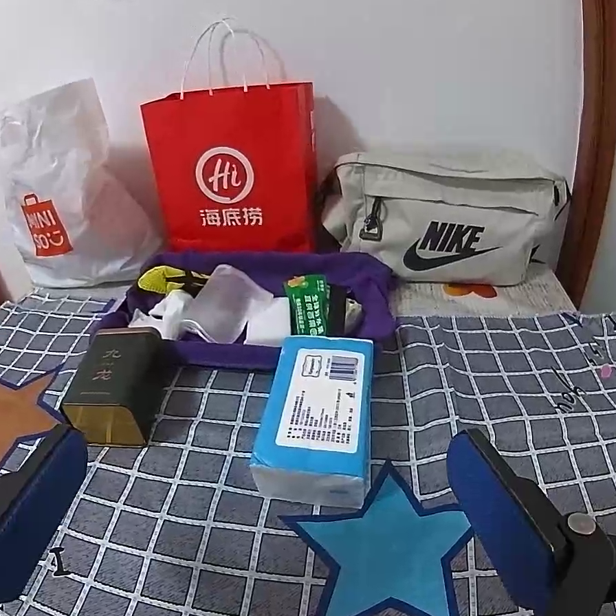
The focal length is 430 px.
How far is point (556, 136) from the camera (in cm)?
56.3
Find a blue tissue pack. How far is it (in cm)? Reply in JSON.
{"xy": [311, 452], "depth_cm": 31.2}
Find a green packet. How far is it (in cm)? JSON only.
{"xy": [306, 291], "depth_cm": 52.3}
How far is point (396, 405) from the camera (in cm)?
41.3
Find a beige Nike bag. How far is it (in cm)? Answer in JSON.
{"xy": [452, 216], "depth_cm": 53.8}
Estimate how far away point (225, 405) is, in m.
0.435
